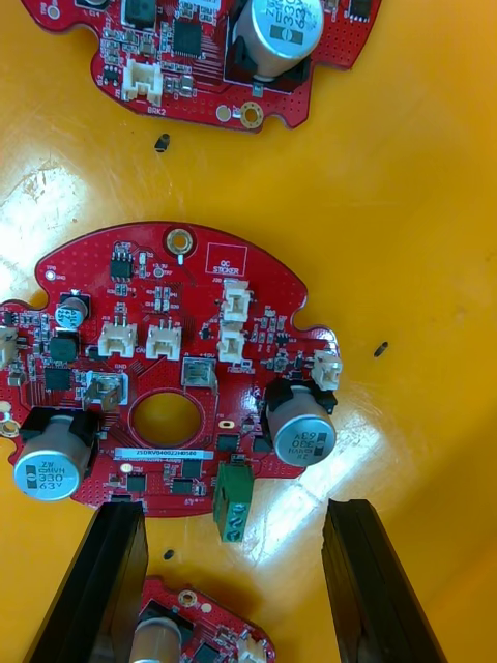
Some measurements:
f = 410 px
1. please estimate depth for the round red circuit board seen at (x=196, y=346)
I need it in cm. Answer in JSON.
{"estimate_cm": 10.5}
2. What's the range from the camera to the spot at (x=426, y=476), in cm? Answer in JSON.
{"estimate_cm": 13.8}
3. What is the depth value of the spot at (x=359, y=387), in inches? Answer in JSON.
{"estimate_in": 5.0}
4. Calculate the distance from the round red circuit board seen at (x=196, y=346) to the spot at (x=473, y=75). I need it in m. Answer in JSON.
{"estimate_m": 0.105}
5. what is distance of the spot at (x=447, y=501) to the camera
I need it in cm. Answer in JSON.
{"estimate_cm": 14.2}
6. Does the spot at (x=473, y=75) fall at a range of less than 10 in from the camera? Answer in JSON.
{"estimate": true}
